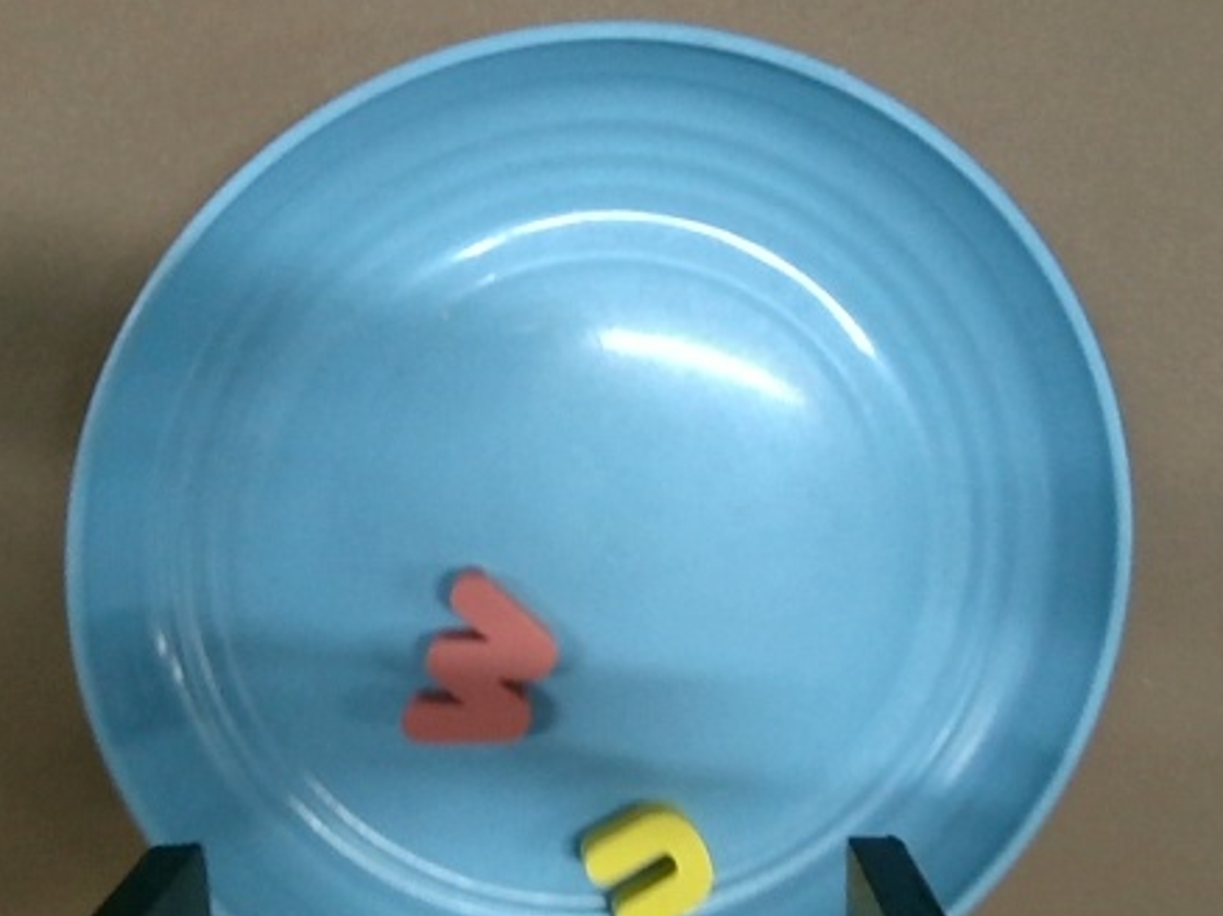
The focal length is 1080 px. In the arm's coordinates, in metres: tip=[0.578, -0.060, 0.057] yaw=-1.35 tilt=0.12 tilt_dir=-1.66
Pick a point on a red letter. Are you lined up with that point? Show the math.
Red letter: at (484, 663)
Where the gripper would land: (515, 726)
Offset right in the image: about -0.006 m
Offset up in the image: about 0.013 m
Image right, in the arm's axes = (cos(yaw), sin(yaw)) = (cos(-1.35), sin(-1.35)) = (0.219, -0.976)
Image up, in the arm's axes = (-sin(yaw), cos(yaw)) = (0.976, 0.219)
Move = offset right * image right + offset up * image up = -0.006 * (0.219, -0.976) + 0.013 * (0.976, 0.219) = (0.011, 0.009) m
Goal = tip + move = (0.578, -0.060) + (0.011, 0.009) = (0.589, -0.051) m
Length of the move = sqrt(0.011^2 + 0.009^2) = 0.014 m
Lined up (within 0.02 m)? 0.014 < 0.02, so yes
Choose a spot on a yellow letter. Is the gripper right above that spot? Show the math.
Yellow letter: at (646, 869)
Where the gripper would land: (515, 726)
Offset right in the image: about 0.026 m
Offset up in the image: about -0.035 m
Image right, in the arm's axes = (cos(yaw), sin(yaw)) = (cos(-1.35), sin(-1.35)) = (0.219, -0.976)
Image up, in the arm's axes = (-sin(yaw), cos(yaw)) = (0.976, 0.219)
Move = offset right * image right + offset up * image up = 0.026 * (0.219, -0.976) + (-0.035) * (0.976, 0.219) = (-0.028, -0.033) m
Goal = tip + move = (0.578, -0.060) + (-0.028, -0.033) = (0.550, -0.093) m
Length of the move = sqrt((-0.028)^2 + (-0.033)^2) = 0.043 m
Lined up (within 0.02 m)? 0.043 >= 0.02, so no
